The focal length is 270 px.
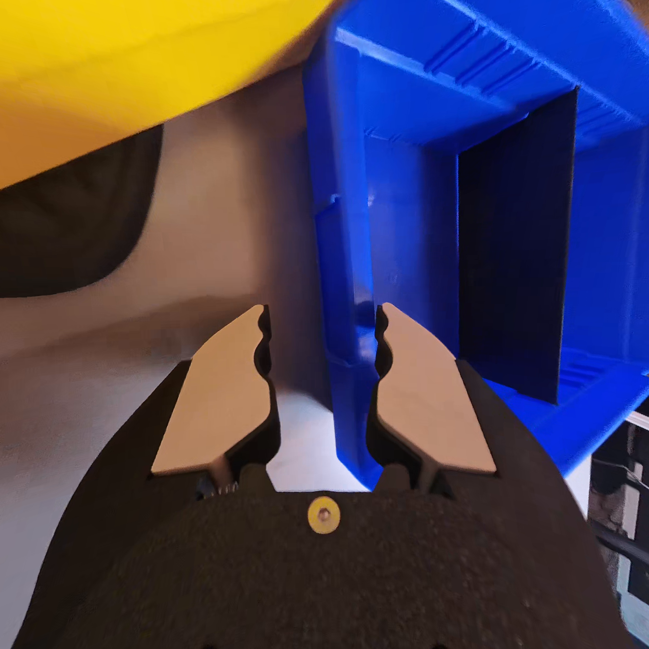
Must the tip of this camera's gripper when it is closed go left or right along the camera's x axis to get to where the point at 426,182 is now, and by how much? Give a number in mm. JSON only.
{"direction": "right", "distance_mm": 76}

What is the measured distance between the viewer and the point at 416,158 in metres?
0.20

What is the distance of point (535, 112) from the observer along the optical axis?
6.76 inches

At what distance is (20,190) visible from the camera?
0.294ft

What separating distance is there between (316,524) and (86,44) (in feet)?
0.34

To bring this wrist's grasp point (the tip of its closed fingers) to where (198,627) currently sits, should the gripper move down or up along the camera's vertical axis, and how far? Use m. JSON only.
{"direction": "down", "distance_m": 0.051}

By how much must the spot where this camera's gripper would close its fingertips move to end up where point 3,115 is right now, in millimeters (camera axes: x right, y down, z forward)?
(-70, -37, -85)

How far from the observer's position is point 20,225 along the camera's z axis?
3.57 inches

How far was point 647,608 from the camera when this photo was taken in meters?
3.60

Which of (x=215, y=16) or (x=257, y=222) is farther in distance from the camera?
(x=257, y=222)

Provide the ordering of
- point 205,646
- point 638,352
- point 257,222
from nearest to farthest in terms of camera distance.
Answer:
point 205,646, point 257,222, point 638,352

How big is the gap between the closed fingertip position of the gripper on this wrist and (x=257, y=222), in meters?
0.06

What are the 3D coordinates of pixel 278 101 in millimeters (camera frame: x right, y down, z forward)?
(-25, -121, 148)

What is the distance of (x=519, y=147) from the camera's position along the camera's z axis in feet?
0.60

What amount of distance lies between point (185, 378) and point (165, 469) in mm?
30

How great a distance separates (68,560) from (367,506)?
53 mm

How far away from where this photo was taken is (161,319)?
0.13 metres

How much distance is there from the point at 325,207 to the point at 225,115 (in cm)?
7.0

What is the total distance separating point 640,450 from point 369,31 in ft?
8.07

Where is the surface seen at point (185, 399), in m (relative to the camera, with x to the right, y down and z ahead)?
(-0.040, 0.021, 0.077)

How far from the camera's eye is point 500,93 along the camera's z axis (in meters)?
0.15

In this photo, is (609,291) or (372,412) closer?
(372,412)

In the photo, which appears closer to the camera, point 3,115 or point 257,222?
point 3,115

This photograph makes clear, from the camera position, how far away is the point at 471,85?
0.475ft

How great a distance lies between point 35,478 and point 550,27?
288mm

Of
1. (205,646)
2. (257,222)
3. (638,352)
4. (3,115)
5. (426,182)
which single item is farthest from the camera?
(638,352)

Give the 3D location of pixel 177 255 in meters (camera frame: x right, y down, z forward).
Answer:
(-0.071, -0.034, 0.132)
